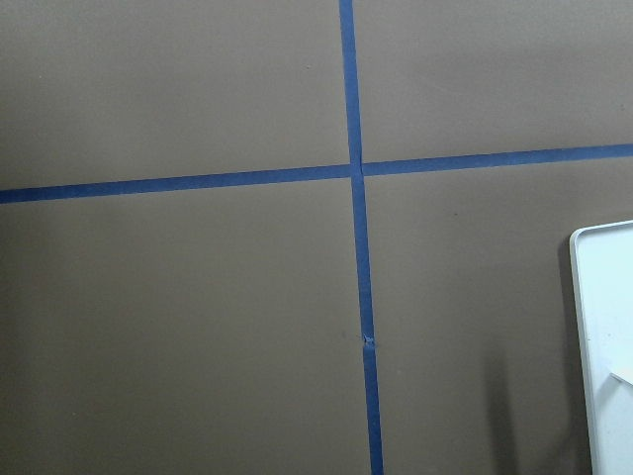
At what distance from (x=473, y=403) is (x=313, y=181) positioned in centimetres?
21.7

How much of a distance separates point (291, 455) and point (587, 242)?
0.288 m

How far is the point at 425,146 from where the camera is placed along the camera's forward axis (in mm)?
350

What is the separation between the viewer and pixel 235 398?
36.5cm

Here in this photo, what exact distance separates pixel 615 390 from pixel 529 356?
76 millimetres

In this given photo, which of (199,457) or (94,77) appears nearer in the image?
(94,77)

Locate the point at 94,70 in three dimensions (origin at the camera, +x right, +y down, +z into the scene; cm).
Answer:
(-16.6, -12.7, 34.3)

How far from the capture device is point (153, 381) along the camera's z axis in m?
0.363

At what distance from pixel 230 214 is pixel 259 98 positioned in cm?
9.0

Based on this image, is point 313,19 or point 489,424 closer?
point 313,19

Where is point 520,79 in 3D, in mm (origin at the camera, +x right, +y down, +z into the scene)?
(153, -121, 346)

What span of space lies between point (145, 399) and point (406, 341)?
211 mm

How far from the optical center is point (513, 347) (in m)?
0.364

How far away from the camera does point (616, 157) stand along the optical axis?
352mm

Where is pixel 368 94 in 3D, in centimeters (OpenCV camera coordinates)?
(3.9, -11.0, 34.6)

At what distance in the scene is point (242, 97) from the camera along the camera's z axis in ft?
1.134

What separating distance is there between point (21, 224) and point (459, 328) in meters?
0.348

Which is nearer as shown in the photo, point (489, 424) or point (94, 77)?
point (94, 77)

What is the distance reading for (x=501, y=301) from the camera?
0.361 metres

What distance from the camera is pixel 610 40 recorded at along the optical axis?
1.129ft

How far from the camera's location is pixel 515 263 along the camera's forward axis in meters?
0.358
